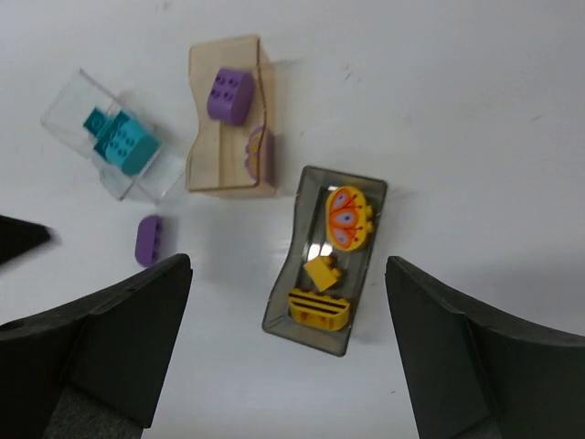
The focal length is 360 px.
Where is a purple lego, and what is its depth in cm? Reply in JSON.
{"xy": [232, 91], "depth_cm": 38.9}
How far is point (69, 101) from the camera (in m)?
0.498
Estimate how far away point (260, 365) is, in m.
0.390
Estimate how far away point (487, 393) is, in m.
0.067
